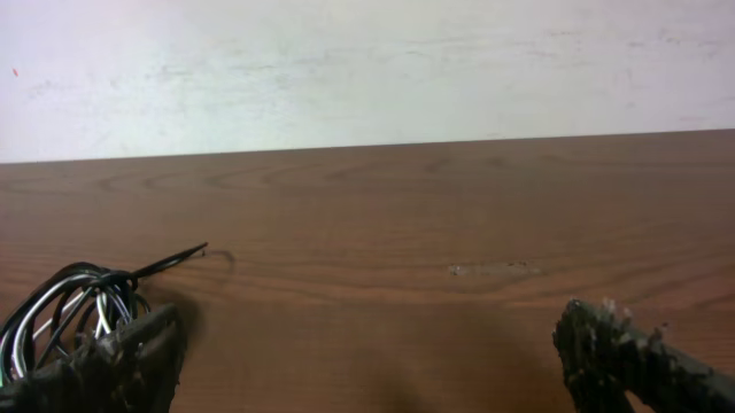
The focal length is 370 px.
- Tell me how far it is between the white wall at pixel (x=368, y=69) and the pale scuff at pixel (x=495, y=272). Report lengths in millimeters. Use a full sentence.
- As the crow flies, the white wall at pixel (x=368, y=69) to the pale scuff at pixel (x=495, y=272) is 343 mm.
- Tell me how far it is between point (x=117, y=78) and point (x=286, y=70). Report lengths in millimeters. Tell me briefly.
- As the crow flies, point (x=117, y=78) to point (x=286, y=70) is 290 mm.
- Tell me how far it is between point (x=530, y=388) and point (x=543, y=250). Report lengths in millimeters. Tell me briefly.
- As the crow flies, point (x=530, y=388) to point (x=543, y=250) is 150 mm.
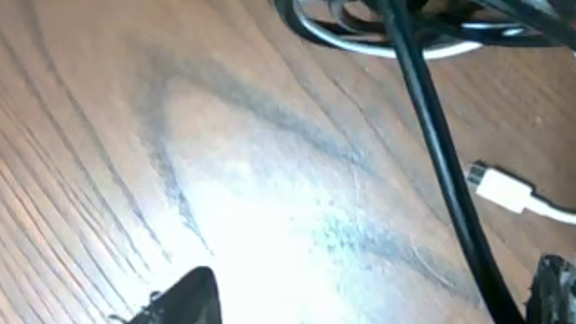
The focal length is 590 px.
- Tell me how far it is between point (x=553, y=122) and the small white plug at pixel (x=504, y=189). Report lengths in millimeters. Use a full sentence.
- As the crow flies, point (x=553, y=122) to the small white plug at pixel (x=504, y=189) is 30 mm.
- Tell me how far it is between point (x=140, y=111) and point (x=448, y=230). Report lengths in millimeters. Tell me briefly.
- As the crow flies, point (x=140, y=111) to point (x=448, y=230) is 141 mm.
- Tell me how far it is between point (x=64, y=241) and point (x=283, y=87). Report lengths in millimeters. Tell me briefly.
- As the crow flies, point (x=64, y=241) to point (x=283, y=87) is 120 mm.
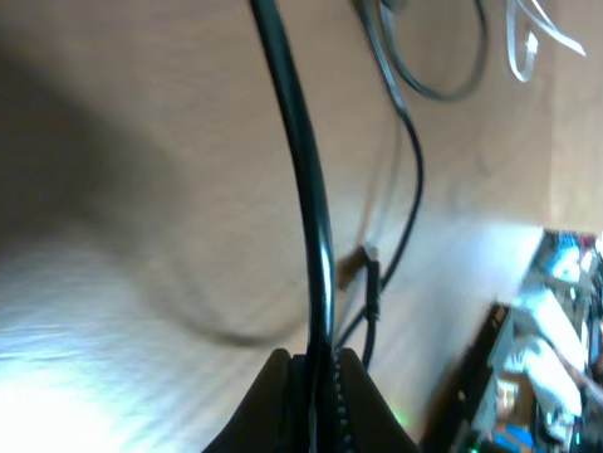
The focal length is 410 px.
- Tell me how far it is between point (x=307, y=92) and point (x=441, y=152). Report lengths in millimeters. Tell me briefly.
- As the crow flies, point (x=307, y=92) to point (x=441, y=152) is 168 mm.
- Tell me how far it is between point (x=339, y=281) and point (x=535, y=93). Report lengths in millimeters. Tell me briefly.
- As the crow flies, point (x=339, y=281) to point (x=535, y=93) is 514 mm.
- Tell me how far it is between point (x=440, y=413) and point (x=98, y=253). Report lengths in millimeters. Tell me briefly.
- As the crow flies, point (x=440, y=413) to point (x=98, y=253) is 359 mm.
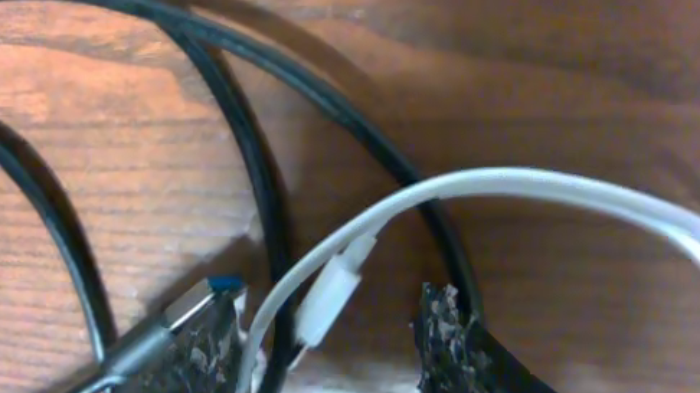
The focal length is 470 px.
- Tell me how far it is between point (x=49, y=238) and point (x=236, y=22). Report lengths in millimeters. Tell me briefly.
- As the crow flies, point (x=49, y=238) to point (x=236, y=22) is 70 mm.
- Tell me how far it is between point (x=611, y=45) and point (x=699, y=268). Report lengths in millimeters. Tell me briefly.
- As the crow flies, point (x=611, y=45) to point (x=699, y=268) is 45 mm.
- Tell me how far it is between point (x=457, y=32) and point (x=493, y=121). Report lengths in millimeters. Tell me briefly.
- As the crow flies, point (x=457, y=32) to point (x=493, y=121) is 19 mm.
